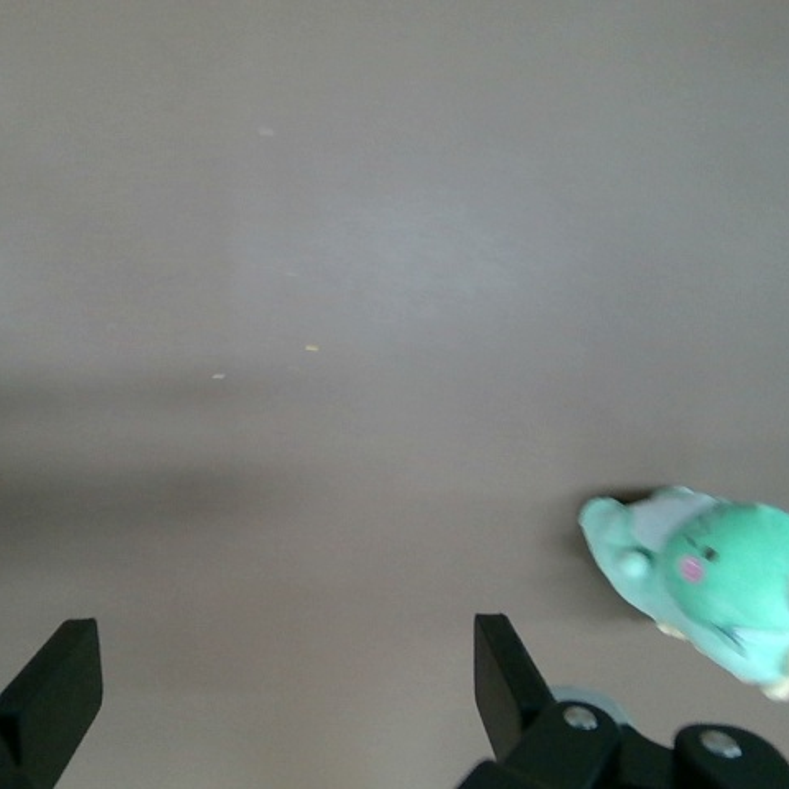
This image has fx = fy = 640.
1. Find the toy. Give the pixel, then the depth in centimetres.
(729, 589), 40.2 centimetres
